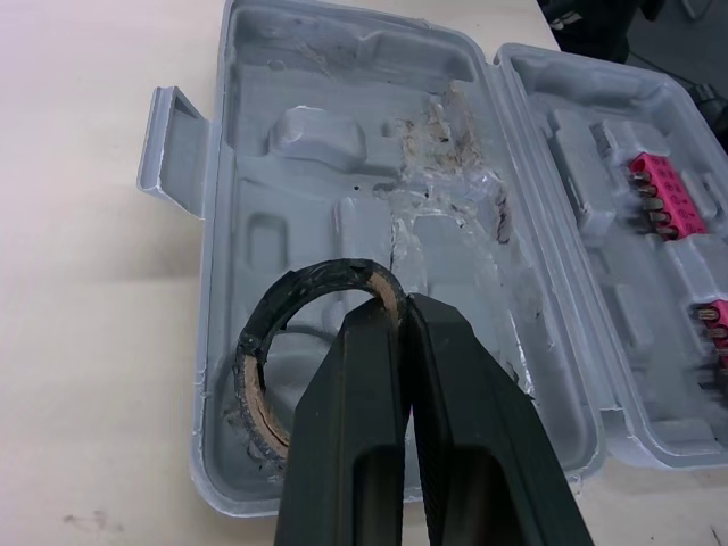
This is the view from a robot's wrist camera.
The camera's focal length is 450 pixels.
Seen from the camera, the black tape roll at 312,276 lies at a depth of 3.7 inches.
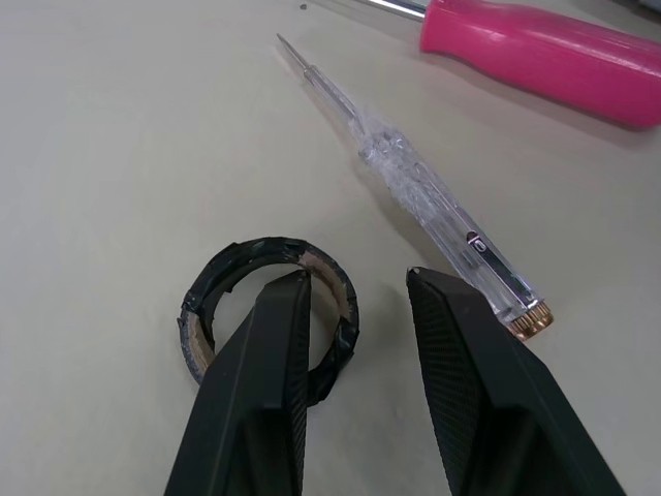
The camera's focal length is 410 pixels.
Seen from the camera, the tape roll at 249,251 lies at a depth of 3.8 inches.
